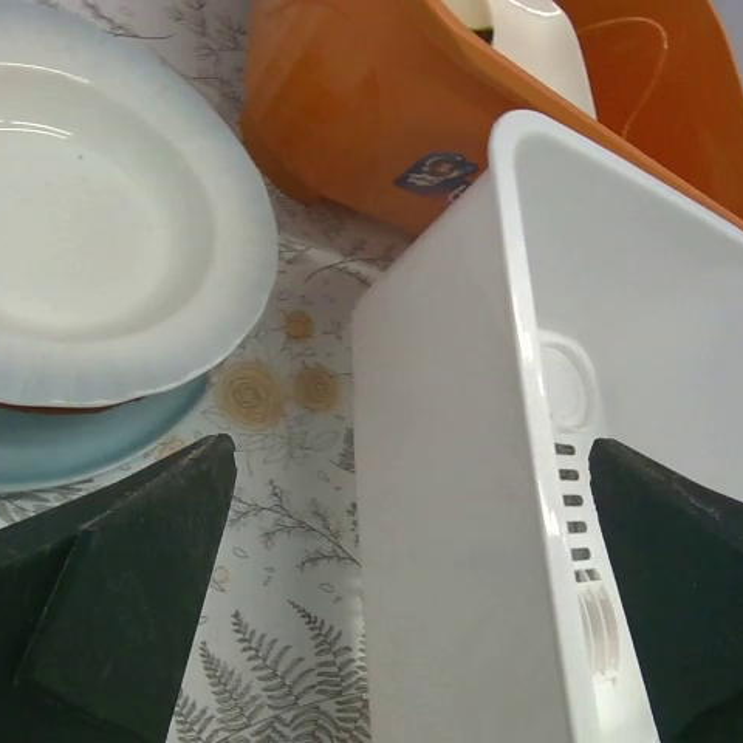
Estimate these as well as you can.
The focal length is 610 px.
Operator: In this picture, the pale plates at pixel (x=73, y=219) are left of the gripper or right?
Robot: Left, that's it.
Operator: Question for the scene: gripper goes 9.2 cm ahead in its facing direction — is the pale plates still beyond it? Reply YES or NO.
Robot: YES.
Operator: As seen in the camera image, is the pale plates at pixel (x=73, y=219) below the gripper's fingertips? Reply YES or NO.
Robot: NO.
